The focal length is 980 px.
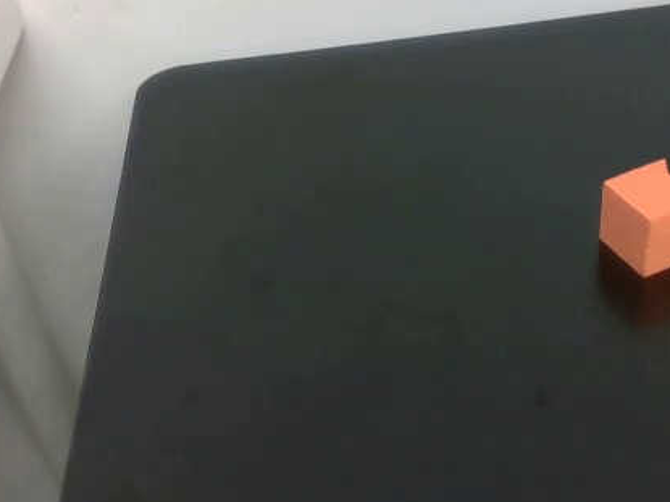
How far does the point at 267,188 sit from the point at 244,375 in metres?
0.153

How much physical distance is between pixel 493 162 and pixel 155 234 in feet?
0.654

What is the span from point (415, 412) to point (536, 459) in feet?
0.190

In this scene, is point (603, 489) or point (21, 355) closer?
point (603, 489)

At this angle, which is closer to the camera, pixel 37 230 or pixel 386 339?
pixel 386 339

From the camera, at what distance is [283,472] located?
41.3 cm

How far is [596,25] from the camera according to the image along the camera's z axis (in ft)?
2.289

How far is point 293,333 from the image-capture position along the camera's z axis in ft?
1.576

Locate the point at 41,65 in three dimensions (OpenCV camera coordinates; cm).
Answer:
(-21.1, -13.4, 72.9)

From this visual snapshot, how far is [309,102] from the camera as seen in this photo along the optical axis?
2.150 ft

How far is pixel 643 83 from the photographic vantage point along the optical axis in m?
0.630

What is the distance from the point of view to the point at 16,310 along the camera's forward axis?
0.819 meters

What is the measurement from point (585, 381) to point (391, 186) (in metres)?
0.184

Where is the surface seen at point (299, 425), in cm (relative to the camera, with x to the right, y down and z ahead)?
(-1.6, 7.7, 43.3)

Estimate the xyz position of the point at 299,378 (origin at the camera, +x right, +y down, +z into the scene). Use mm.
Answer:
(-16, 59, 455)

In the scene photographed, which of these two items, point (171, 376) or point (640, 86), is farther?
point (640, 86)

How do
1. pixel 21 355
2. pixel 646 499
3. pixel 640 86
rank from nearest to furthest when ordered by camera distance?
pixel 646 499 → pixel 640 86 → pixel 21 355

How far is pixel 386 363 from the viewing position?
0.456 meters

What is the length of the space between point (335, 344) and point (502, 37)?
0.325 meters

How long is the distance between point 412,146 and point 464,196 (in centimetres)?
6.2

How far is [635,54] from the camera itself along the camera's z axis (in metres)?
0.659

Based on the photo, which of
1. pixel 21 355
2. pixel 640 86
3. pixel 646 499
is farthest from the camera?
pixel 21 355

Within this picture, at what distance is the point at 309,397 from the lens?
1.462 feet
